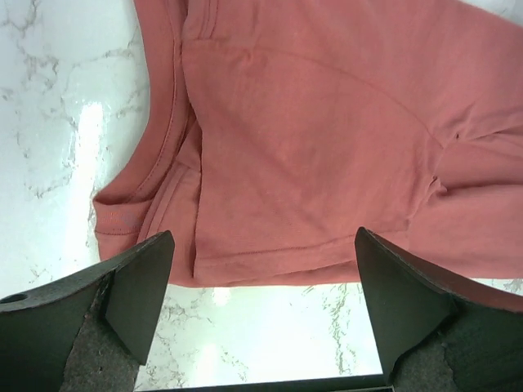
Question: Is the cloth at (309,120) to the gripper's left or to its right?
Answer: right

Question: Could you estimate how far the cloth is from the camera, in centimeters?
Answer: 24.4 centimetres

